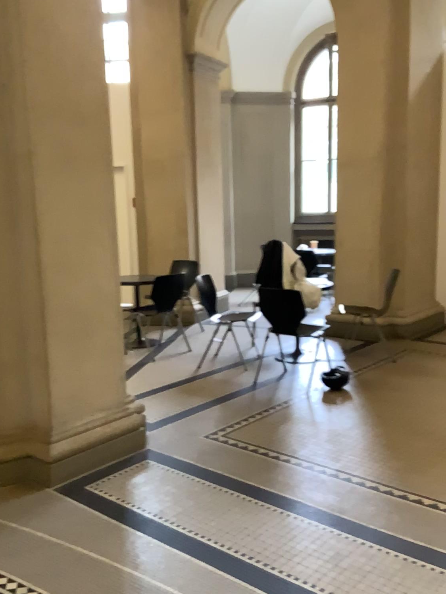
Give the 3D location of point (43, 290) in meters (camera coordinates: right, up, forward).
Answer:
(-0.98, 0.03, 3.48)

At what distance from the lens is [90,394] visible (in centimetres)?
374

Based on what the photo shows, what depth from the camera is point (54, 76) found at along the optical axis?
11.1ft

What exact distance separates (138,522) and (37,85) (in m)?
2.26

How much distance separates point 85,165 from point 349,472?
225 centimetres

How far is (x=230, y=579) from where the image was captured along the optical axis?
2.56 m

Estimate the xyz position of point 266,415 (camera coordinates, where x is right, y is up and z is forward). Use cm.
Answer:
(31, -84, 448)

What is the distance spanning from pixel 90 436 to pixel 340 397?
1.97 metres

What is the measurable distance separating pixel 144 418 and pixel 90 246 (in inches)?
55.9

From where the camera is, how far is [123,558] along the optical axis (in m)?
2.74

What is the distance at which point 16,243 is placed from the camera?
3.46 metres

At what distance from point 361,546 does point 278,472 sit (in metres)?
0.85

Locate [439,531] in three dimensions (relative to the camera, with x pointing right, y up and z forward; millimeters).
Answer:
(981, -1066, 2875)

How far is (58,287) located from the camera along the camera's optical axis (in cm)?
350

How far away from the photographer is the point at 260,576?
2574 mm

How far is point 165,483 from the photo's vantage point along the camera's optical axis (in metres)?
3.45

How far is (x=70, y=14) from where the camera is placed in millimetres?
3411
